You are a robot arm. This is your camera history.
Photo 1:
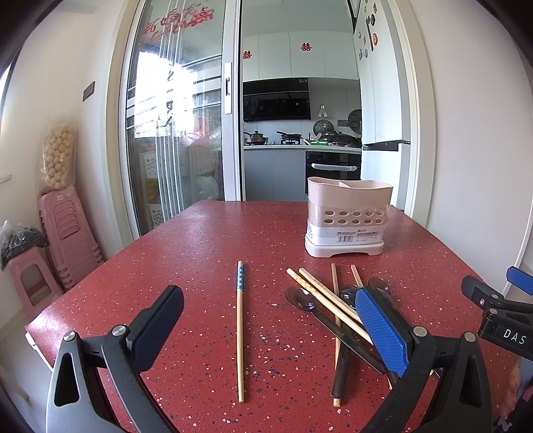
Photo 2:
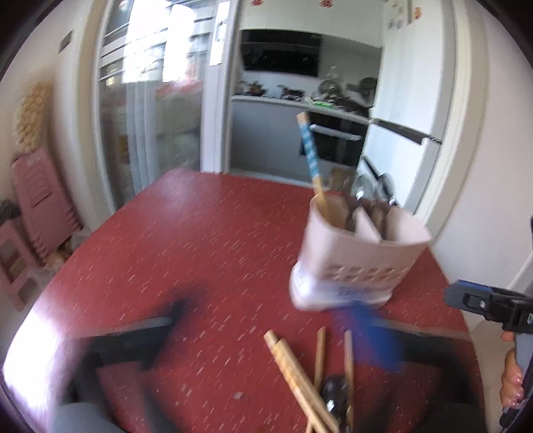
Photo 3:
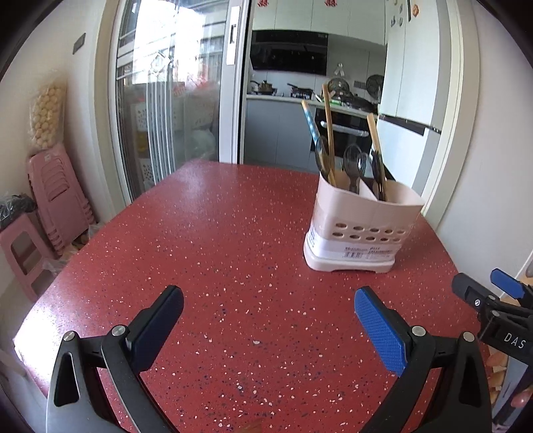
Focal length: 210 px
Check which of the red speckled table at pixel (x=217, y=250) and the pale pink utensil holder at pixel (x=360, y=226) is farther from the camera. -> The red speckled table
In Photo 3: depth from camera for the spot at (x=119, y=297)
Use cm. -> 21.2 centimeters
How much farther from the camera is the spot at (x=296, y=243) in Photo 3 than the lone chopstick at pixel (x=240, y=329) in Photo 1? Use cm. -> 13.8 centimeters
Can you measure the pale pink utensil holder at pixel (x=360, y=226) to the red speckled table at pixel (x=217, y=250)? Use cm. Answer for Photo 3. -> 20.9 centimeters
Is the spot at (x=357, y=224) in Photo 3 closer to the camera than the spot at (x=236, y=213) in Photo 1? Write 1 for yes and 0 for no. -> 1
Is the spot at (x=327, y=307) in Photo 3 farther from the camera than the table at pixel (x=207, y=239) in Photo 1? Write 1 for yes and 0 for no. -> 0
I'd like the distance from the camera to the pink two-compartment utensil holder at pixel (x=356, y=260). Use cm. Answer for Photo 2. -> 19.5 centimeters
